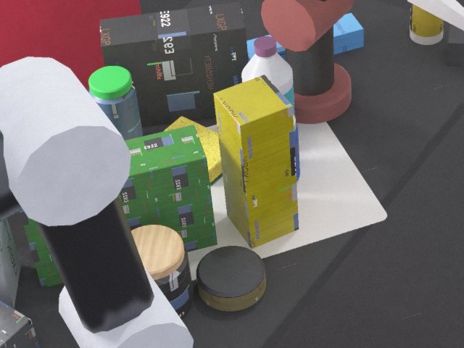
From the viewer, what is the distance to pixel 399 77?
167.4 centimetres

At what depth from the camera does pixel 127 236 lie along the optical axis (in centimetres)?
108.1

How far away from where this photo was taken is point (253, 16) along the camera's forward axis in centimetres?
181.7

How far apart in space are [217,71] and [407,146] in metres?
0.285

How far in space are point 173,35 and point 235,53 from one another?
9.2cm

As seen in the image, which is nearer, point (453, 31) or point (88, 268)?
point (88, 268)

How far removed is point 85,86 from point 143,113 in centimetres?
57.2

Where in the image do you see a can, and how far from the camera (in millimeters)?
(231,278), 1358 millimeters

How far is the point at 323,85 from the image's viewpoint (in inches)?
62.75

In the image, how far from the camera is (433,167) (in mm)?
2754

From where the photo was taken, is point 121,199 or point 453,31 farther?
point 453,31

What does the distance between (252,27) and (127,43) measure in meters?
0.322

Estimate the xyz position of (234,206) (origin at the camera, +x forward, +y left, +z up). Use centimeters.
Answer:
(143.9, -0.3, -4.2)

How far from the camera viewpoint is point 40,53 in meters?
2.014

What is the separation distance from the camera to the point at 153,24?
1556 mm

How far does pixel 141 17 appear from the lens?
1570 millimetres

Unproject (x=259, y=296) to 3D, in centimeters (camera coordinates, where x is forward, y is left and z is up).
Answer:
(136.5, -3.3, -14.9)

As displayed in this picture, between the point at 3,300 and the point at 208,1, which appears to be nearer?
the point at 3,300
